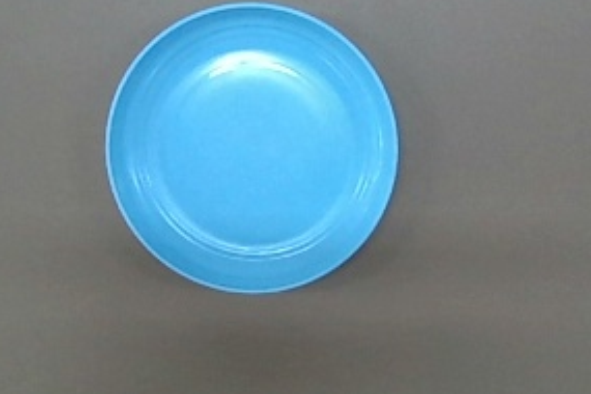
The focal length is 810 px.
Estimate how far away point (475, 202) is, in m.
0.566
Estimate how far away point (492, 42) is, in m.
0.555
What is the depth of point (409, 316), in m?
0.576
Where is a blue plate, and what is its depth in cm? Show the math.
Position in the image: (251, 150)
Edges: (106, 148), (399, 148)
Size in pixels = 399 − 106 = 293 px
Physical size ≈ 19.8 cm
Depth = focal length × physical size ÷ size in pixels = 810 × 19.8 ÷ 293 = 54.7 cm
